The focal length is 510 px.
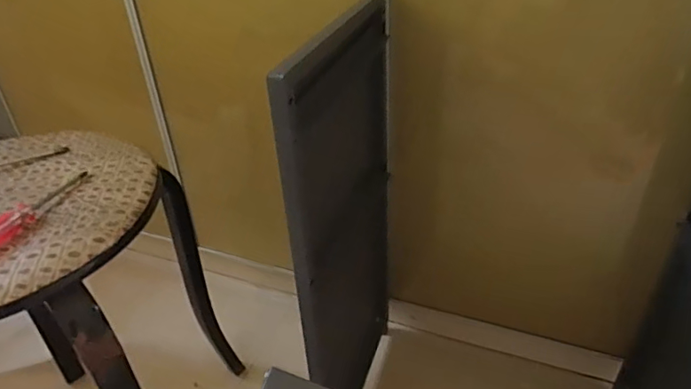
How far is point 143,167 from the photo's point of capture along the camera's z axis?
1.711ft

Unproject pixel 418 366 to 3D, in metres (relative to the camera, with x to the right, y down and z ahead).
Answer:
(0.137, 0.323, 0.963)

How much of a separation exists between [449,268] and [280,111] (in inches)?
26.89

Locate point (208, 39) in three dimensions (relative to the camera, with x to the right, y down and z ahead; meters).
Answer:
(-0.247, -0.278, 0.908)

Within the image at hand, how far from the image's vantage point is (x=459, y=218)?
1026 mm

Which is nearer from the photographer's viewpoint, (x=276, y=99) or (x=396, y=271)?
(x=276, y=99)

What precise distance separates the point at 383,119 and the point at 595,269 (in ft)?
1.595

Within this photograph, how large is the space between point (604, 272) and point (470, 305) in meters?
0.237

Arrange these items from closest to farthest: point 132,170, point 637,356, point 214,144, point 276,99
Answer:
1. point 276,99
2. point 132,170
3. point 637,356
4. point 214,144

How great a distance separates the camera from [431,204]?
41.23 inches

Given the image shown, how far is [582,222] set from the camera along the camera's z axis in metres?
0.950

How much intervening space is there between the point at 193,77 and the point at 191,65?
24mm

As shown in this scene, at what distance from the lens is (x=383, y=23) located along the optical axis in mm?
610

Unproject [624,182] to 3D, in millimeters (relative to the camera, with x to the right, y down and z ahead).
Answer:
(549, -24, 1008)

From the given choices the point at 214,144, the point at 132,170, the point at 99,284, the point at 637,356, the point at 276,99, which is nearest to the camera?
the point at 276,99

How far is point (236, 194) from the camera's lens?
40.38 inches

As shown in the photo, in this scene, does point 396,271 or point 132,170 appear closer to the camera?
point 132,170

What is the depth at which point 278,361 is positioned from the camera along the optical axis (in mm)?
924

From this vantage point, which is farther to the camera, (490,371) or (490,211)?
(490,211)

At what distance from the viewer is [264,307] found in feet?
3.092

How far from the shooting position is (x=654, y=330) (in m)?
0.670

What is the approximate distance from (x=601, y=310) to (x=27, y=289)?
0.808 meters

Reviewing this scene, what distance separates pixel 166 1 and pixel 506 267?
765 millimetres
